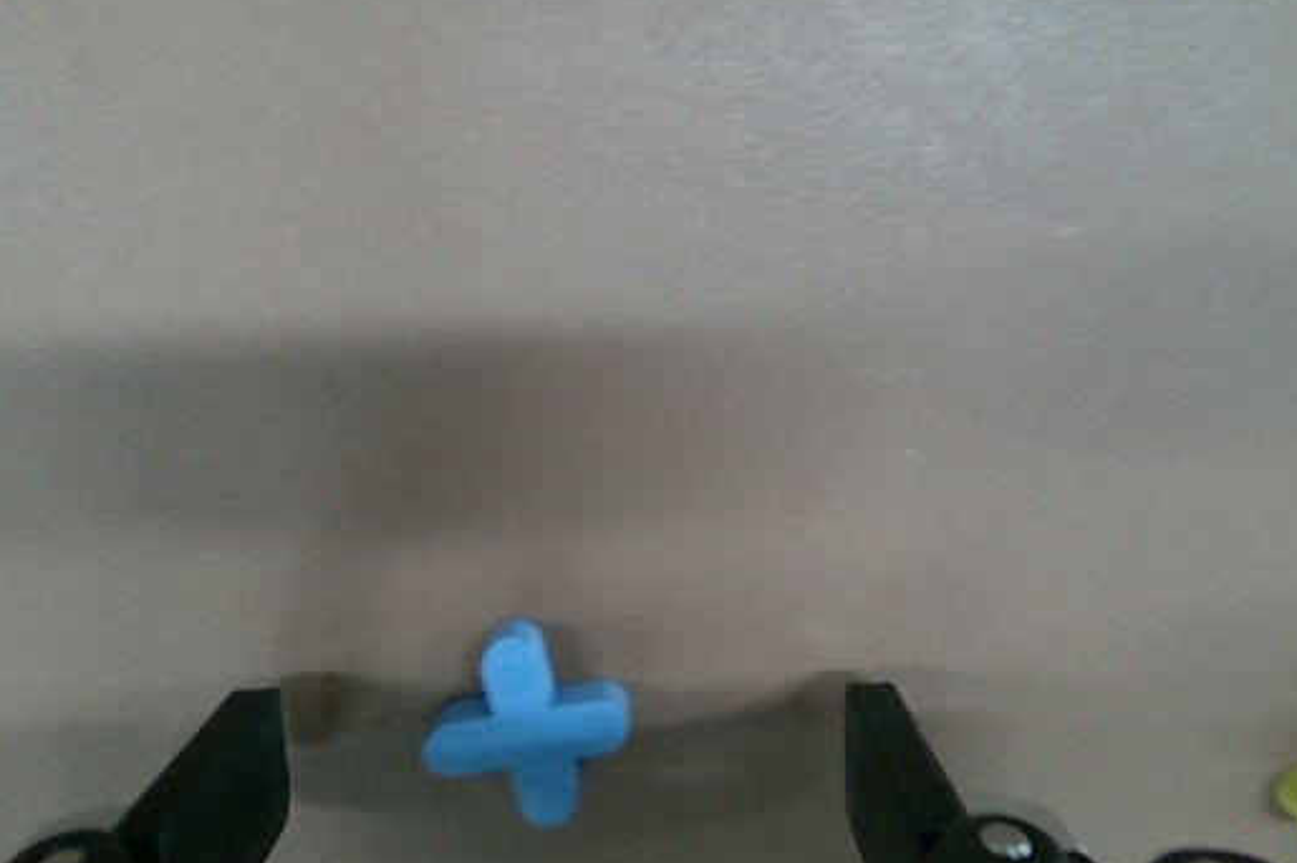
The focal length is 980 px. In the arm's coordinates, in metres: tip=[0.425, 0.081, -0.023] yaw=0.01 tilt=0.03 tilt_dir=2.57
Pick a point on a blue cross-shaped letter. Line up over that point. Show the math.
Blue cross-shaped letter: at (531, 727)
Where the gripper would land: (564, 707)
Offset right in the image ≈ -0.003 m
Offset up in the image ≈ 0.008 m, after correcting for the viewing angle (in raw pixels, the point is below the landing spot)
Image right, in the arm's axes = (cos(yaw), sin(yaw)) = (cos(0.01), sin(0.01)) = (1.000, 0.010)
Image up, in the arm's axes = (-sin(yaw), cos(yaw)) = (-0.010, 1.000)
Move = offset right × image right + offset up × image up = -0.003 × (1.000, 0.010) + 0.008 × (-0.010, 1.000) = (-0.003, 0.008) m
Goal = tip + move = (0.425, 0.081) + (-0.003, 0.008) = (0.422, 0.089) m
Distance to move = √((-0.003)² + 0.008²) = 0.009 m
Lined up to begin with (within 0.02 m)? 0.009 < 0.02, so yes
